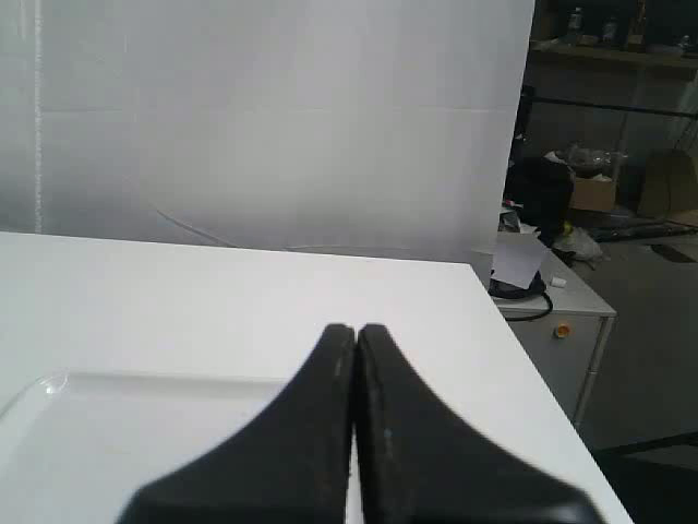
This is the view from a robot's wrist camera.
Q1. When you look at this photo, can you tell me which of the two, the spot at (533,42) or the tray at (97,437), is positioned farther away from the camera that took it?
A1. The spot at (533,42).

Q2. I want to know how far the spot at (575,107) is from the tray at (97,437).
A2. Approximately 3.73 m.

Q3. From this vantage point, how far off is the spot at (164,318)?
A3. Approximately 0.54 m.

Q4. How far does the camera sit from the spot at (647,22)?
A4. Approximately 3.41 m.

Q5. Which is farther out, the spot at (223,309) or the spot at (575,107)?
A5. The spot at (575,107).

Q6. From the camera, how far is the spot at (370,322)?
A6. Approximately 0.59 m.

Q7. Along the viewing direction, how far away is the spot at (632,133)?
A7. Approximately 3.62 m.

